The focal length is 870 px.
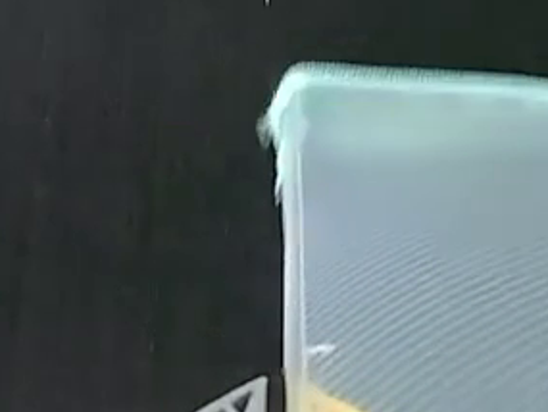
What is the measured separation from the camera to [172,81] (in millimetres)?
308

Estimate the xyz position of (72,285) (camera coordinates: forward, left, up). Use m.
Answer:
(0.295, 0.067, -0.027)

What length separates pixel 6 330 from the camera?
295 millimetres

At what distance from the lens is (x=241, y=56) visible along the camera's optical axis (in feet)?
1.009

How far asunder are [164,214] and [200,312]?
36mm

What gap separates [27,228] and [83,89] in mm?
52

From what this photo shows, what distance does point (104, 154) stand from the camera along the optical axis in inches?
12.01

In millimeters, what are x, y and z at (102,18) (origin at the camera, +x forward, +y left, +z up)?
(318, 60, 65)

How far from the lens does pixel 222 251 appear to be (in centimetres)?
29.2

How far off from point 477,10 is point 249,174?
0.097m

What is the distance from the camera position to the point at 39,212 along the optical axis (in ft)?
0.994

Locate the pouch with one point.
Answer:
(541, 332)

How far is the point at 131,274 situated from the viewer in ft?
0.963

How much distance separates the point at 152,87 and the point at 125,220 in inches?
1.87

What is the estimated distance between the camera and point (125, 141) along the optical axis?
0.305m
